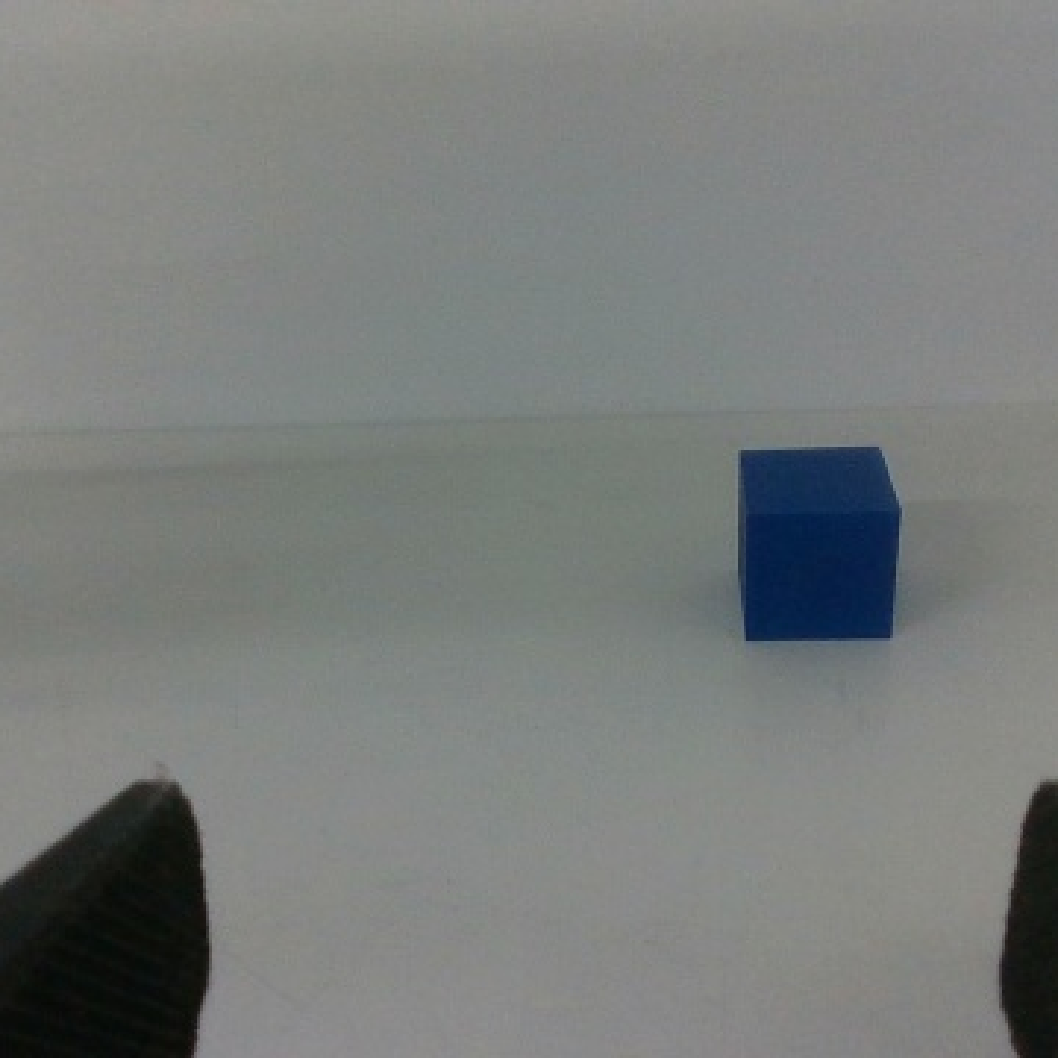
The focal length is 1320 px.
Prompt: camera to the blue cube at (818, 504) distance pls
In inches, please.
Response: Close to 17.1 inches.

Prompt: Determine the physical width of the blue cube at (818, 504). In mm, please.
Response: Something like 51 millimetres.

